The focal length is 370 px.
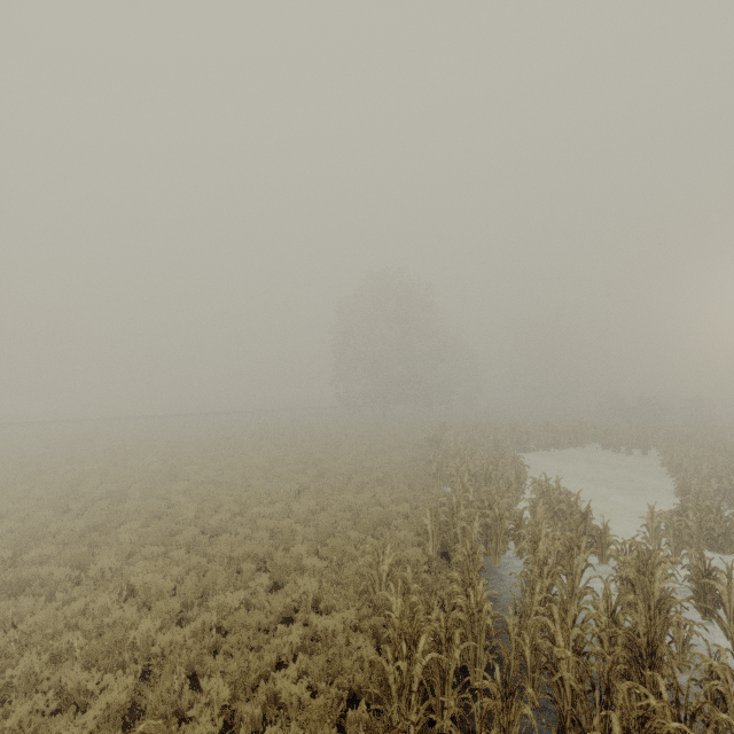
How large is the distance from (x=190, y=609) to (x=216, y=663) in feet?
7.48

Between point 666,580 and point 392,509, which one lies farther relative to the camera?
point 392,509

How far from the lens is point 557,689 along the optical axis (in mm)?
5824

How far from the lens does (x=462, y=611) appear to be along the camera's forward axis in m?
6.88

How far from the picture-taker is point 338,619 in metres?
7.00

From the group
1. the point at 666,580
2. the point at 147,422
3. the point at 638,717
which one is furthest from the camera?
the point at 147,422

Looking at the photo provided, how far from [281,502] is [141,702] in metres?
8.74

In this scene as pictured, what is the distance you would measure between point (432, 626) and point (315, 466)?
1508cm

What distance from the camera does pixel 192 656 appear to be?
6336 millimetres

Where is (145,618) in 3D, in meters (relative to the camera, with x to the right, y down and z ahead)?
(-4.35, 4.94, 7.20)

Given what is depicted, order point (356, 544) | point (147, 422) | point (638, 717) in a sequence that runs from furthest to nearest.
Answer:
1. point (147, 422)
2. point (356, 544)
3. point (638, 717)

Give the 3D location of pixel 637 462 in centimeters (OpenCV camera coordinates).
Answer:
(1932, 685, 2625)

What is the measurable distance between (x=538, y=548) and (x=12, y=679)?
9.78 metres

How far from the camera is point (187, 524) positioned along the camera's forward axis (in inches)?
487

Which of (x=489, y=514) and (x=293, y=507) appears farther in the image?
(x=293, y=507)

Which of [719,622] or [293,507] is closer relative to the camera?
[719,622]

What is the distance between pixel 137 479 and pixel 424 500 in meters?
13.4

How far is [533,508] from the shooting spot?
37.6ft
